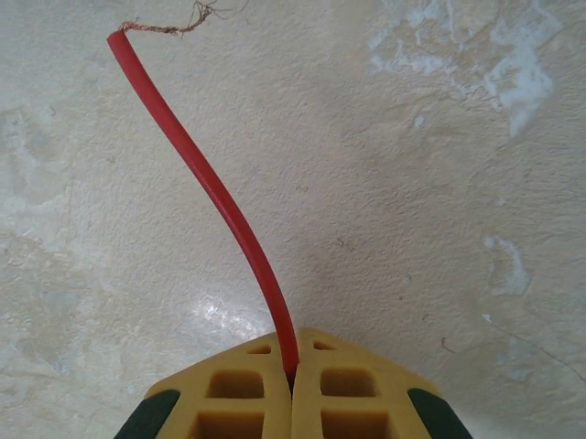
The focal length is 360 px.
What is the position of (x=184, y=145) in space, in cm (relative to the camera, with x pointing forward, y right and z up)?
(7.1, -2.1, 1.4)

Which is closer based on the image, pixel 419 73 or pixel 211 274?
pixel 419 73

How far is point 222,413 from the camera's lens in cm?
5.9

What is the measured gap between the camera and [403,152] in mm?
89

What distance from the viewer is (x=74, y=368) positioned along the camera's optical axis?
0.408 feet

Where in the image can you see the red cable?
[211,187]

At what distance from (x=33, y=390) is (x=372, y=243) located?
0.438 feet

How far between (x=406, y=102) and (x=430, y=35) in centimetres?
1.6

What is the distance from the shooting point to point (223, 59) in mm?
99

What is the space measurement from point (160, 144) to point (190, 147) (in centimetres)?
4.1

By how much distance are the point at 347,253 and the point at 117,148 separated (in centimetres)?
7.6

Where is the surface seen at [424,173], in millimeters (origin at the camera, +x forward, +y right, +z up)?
(88, 33, 11)

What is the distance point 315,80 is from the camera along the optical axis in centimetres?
9.3

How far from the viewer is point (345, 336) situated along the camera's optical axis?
0.097 metres

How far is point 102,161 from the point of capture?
0.112 m

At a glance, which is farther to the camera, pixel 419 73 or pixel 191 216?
pixel 191 216

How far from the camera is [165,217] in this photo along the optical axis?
4.27 inches
